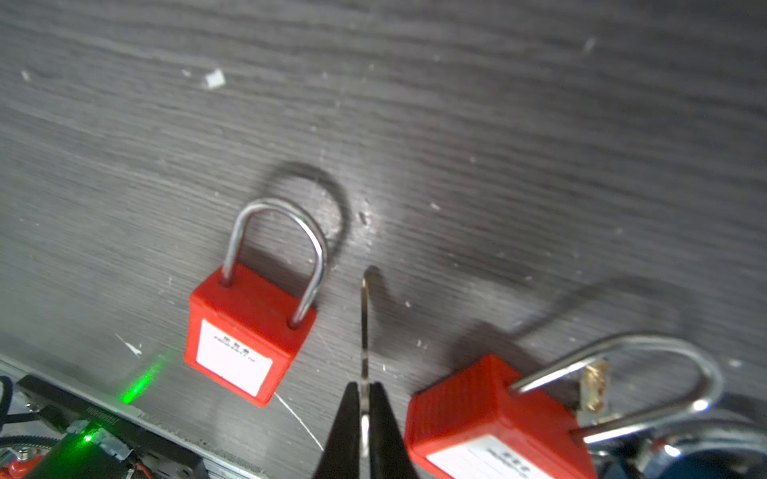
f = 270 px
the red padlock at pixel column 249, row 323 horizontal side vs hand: left
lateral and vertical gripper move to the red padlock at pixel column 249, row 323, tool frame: left: 3.7 cm, up: 2.6 cm
